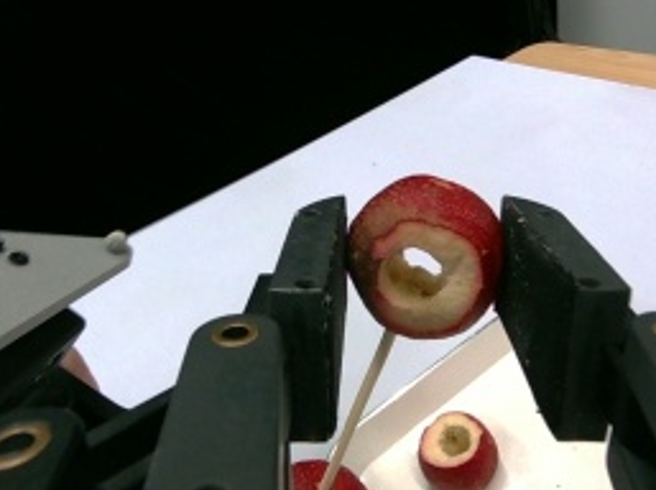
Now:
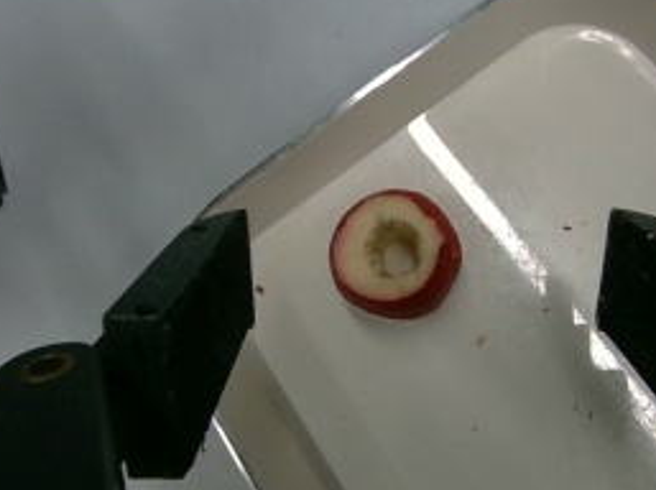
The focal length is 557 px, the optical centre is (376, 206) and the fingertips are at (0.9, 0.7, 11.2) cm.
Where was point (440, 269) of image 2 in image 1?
[481, 449]
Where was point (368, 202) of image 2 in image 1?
[438, 417]
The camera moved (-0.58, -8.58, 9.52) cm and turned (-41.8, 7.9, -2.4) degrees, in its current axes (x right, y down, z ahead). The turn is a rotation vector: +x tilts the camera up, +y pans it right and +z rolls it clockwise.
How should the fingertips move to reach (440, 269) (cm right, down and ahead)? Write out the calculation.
Same point in image 1: (481, 449)
Lens distortion: small
Corrected for the turn = (481, 449) rotated by (41.8, -7.9, 2.4) degrees = (396, 24)
Shift in y = 24 - 269 = -245 px
Pixels from centre = 24 - 206 = -182 px
Depth = (focal length * move down - pixels from centre * move ahead) / shift = (557 * (-8.58) - (-182) * 9.52) / (-245) = (-4779.06 - (-1732.64)) / (-245) = -3046.42 / (-245) = 12.4 cm
Right of the camera = (x - centre x) * depth / focal length = (440 - 376) * 12.4 / 557 = 1.4 cm
Down from the camera = (y - centre y) * depth / focal length = (269 - 206) * 12.4 / 557 = 1.4 cm
From the fingertips = (right, down, depth) - fingertips = (1.4, 1.4, 12.4) - (0.9, 0.7, 11.2) = (0.5, 0.7, 1.2) cm
Would the fingertips close on that exact spot? maybe
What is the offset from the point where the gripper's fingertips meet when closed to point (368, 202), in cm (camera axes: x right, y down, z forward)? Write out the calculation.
Same point in image 1: (438, 417)
Lens distortion: small
Corrected for the turn = (438, 417) rotated by (41.8, -7.9, 2.4) degrees = (357, -8)
Shift in y = -8 - 202 = -210 px
Pixels from centre = -8 - 206 = -214 px
Depth = (focal length * move down - pixels from centre * move ahead) / shift = (557 * (-8.58) - (-214) * 9.52) / (-210) = (-4779.06 - (-2037.28)) / (-210) = -2741.78 / (-210) = 13.1 cm
Right of the camera = (x - centre x) * depth / focal length = (368 - 376) * 13.1 / 557 = -0.2 cm
Down from the camera = (y - centre y) * depth / focal length = (202 - 206) * 13.1 / 557 = -0.1 cm
From the fingertips = (right, down, depth) - fingertips = (-0.2, -0.1, 13.1) - (0.9, 0.7, 11.2) = (-1.1, -0.8, 1.9) cm
Would the fingertips close on that exact spot? no
